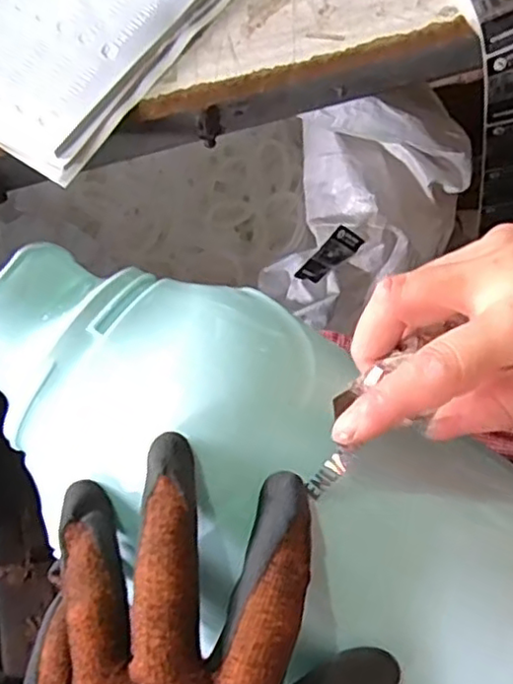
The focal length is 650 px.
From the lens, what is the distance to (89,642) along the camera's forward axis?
7.94 inches

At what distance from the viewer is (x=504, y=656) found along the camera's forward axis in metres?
0.256

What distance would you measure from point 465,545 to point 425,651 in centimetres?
4.7

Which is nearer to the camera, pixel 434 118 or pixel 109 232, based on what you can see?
pixel 434 118

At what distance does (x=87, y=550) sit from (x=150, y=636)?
40 millimetres

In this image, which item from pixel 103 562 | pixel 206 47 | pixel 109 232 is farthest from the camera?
pixel 109 232

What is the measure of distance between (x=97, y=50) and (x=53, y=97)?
0.135 feet

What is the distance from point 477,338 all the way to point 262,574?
0.331 feet

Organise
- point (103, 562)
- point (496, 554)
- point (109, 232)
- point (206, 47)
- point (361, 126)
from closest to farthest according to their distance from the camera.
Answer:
point (103, 562) → point (496, 554) → point (206, 47) → point (361, 126) → point (109, 232)

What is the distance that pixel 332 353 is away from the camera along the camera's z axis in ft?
0.917

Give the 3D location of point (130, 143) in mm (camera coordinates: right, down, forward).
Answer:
(-83, -131, 421)

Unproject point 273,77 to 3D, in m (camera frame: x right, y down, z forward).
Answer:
(0.011, -0.165, 0.400)

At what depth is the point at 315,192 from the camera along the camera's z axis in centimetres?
55.4

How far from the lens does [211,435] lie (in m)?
0.235

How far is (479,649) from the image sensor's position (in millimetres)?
255

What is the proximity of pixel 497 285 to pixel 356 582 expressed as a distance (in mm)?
126

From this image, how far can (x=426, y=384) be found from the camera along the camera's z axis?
21.2 cm

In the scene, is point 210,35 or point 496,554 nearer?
point 496,554

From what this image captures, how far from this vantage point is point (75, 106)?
0.379 metres

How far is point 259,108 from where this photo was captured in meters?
0.429

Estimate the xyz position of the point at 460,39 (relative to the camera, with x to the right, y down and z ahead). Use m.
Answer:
(0.128, -0.191, 0.408)

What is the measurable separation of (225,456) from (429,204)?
0.400m

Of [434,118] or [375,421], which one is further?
[434,118]
